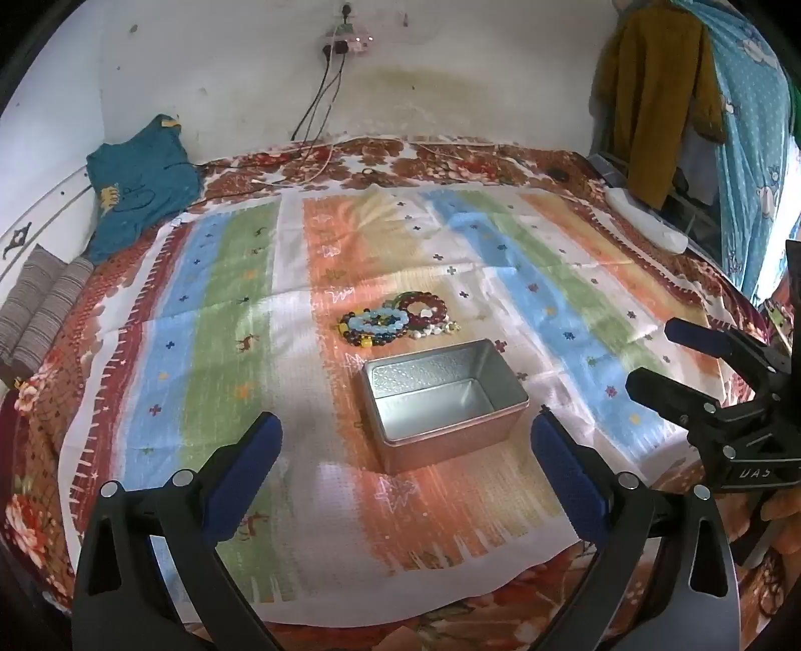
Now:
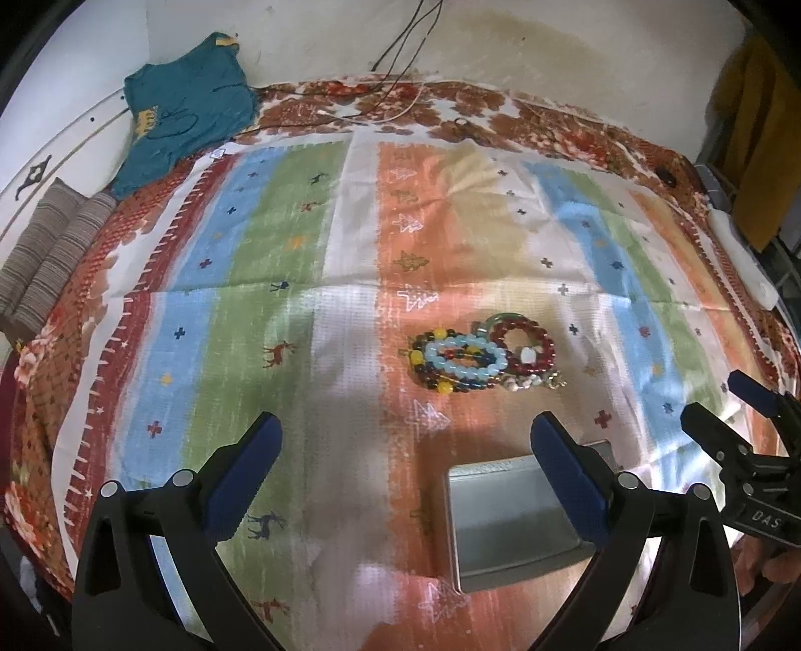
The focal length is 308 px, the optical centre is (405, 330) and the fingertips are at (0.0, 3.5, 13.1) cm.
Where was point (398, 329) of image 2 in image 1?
[329, 315]
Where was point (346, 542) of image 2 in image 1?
[307, 449]
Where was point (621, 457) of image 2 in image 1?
[521, 368]
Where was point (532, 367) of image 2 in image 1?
[429, 319]
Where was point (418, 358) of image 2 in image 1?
[344, 328]
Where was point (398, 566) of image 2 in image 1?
[351, 463]
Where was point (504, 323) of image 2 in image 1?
[405, 298]
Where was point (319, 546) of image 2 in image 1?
[287, 459]
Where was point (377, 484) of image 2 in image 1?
[325, 407]
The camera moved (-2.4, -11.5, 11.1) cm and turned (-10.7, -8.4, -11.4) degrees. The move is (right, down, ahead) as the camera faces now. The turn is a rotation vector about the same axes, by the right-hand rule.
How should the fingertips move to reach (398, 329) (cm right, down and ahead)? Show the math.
Same point in image 1: (329, 315)
Lens distortion: small
Corrected for the turn = (329, 315) rotated by (10.7, 8.4, 11.4) degrees = (384, 247)
Disparity in y = 247 - 329 = -82 px
Pixels from centre = 247 - 330 = -83 px
Depth = (focal length * move down - pixels from centre * move ahead) / disparity = (308 * (-11.5) - (-83) * 11.1) / (-82) = (-3542 - (-921.3)) / (-82) = -2620.7 / (-82) = 32.0 cm
Right of the camera = (x - centre x) * depth / focal length = (398 - 405) * 32.0 / 308 = -0.7 cm
Down from the camera = (y - centre y) * depth / focal length = (329 - 330) * 32.0 / 308 = -0.1 cm
From the fingertips = (right, down, depth) - fingertips = (-0.7, -0.1, 32.0) - (0.0, 3.5, 13.1) = (-0.7, -3.6, 18.9) cm
Would the fingertips close on that exact spot? no
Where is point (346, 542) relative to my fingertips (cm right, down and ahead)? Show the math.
Same point in image 1: (307, 449)
Lens distortion: too large to triangulate
Estimated depth ≈ 19.3 cm
Right of the camera ≈ -4.6 cm
Down from the camera ≈ 16.3 cm
From the fingertips = (right, down, depth) - fingertips = (-4.6, 16.3, 19.3) - (0.0, 3.5, 13.1) = (-4.6, 12.8, 6.2) cm
Would the fingertips close on that exact spot? no
